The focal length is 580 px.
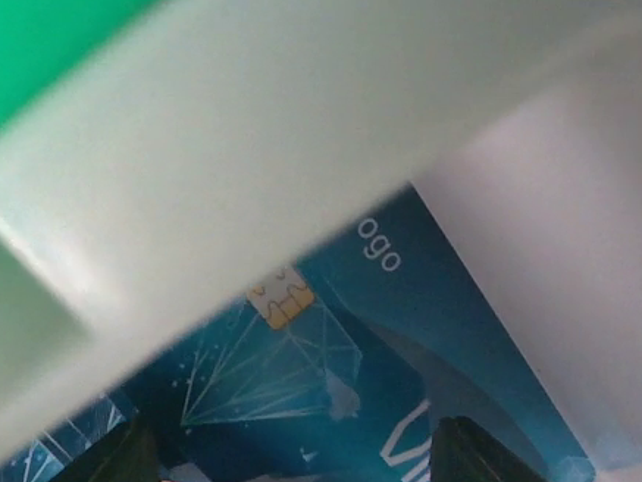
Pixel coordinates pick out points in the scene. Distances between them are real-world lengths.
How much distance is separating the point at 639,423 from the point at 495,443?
0.228 feet

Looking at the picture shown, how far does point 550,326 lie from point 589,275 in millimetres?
13

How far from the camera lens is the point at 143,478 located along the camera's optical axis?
8.3 cm

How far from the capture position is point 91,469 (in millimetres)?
70

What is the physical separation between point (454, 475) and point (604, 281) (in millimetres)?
56

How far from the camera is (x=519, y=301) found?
115mm

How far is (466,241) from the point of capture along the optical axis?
110mm

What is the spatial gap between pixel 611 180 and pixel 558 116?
0.055 feet

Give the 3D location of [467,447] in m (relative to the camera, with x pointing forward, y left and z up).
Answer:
(0.079, -0.020, -0.028)

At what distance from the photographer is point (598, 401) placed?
126 millimetres

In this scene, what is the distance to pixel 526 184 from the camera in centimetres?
10.8

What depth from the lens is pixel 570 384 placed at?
0.12 metres

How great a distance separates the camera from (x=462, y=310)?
0.11 metres

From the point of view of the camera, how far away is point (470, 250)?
0.11 m

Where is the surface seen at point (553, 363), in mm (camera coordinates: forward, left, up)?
(121, -48, -25)

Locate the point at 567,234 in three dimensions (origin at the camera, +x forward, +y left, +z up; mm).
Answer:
(112, -47, 1)
